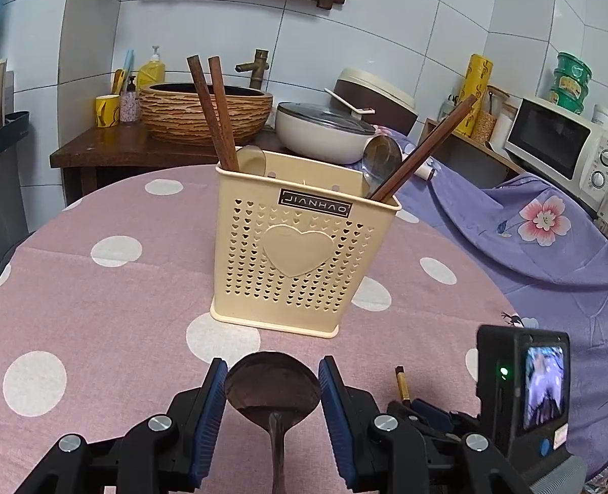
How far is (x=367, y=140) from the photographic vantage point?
806mm

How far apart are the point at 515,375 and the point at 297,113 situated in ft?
2.54

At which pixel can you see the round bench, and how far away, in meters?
[83,328], 0.238 meters

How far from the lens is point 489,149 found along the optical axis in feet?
3.01

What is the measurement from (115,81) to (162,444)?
1196 mm

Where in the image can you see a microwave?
[564,146]

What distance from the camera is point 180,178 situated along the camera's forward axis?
1.840 ft

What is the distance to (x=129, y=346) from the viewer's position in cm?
24.0

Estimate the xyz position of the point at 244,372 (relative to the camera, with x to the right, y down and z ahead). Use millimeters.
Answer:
(-22, 47, 109)

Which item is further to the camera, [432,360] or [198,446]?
[432,360]

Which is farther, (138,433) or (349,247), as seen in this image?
(349,247)

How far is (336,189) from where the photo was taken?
0.29 meters

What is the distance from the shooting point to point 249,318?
11.81 inches

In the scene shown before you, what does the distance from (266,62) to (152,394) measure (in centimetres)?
113.6

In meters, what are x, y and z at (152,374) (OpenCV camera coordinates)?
(-0.128, 0.106, 0.226)

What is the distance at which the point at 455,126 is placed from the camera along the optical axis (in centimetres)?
20.8

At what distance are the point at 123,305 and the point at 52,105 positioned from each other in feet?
2.35

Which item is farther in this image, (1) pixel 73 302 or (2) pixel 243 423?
(1) pixel 73 302

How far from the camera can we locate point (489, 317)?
0.42 m
